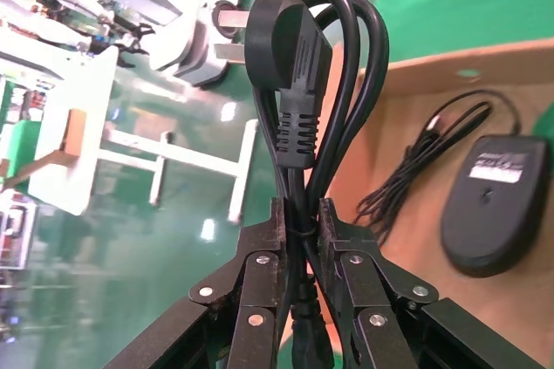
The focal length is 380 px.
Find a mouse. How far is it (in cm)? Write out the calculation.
Position in the image: (492, 204)
Edges: (475, 276), (514, 135)
Apparent size = √((514 − 475)² + (276 − 135)²) = 146 px
Actual size ≈ 10.3 cm
Distance = focal length × actual size / apparent size = 380 × 10.3 / 146 = 26.8 cm
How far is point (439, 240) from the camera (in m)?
0.30
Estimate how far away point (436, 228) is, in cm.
30.6
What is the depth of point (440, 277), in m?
0.30
